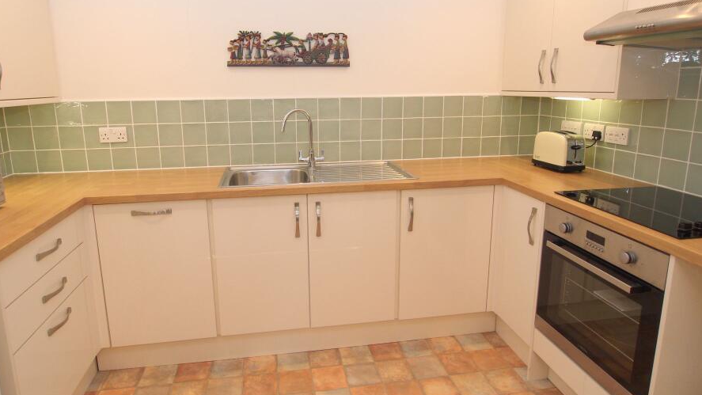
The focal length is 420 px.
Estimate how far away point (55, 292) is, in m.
1.61
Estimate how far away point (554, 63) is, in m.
2.17
